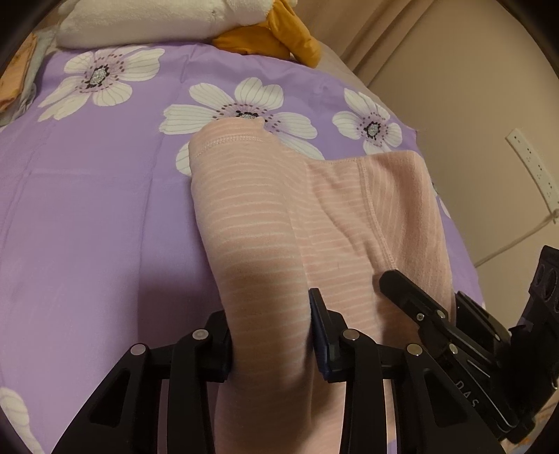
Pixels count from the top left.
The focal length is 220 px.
I'd like the distance from the camera to pixel (318, 267).
Answer: 133 mm
I'd like the distance from the camera to pixel (190, 279).
Answer: 142 mm
I'd like the distance from the camera to pixel (265, 246).
Answer: 95 mm
I'd like the distance from the camera to pixel (342, 213).
Answer: 155 mm
I'd like the distance from the camera to pixel (290, 414).
Answer: 72 mm
I'd like the distance from the camera to pixel (419, 282).
Answer: 121 mm
From the camera, how far is pixel (371, 265)?
Answer: 142 mm
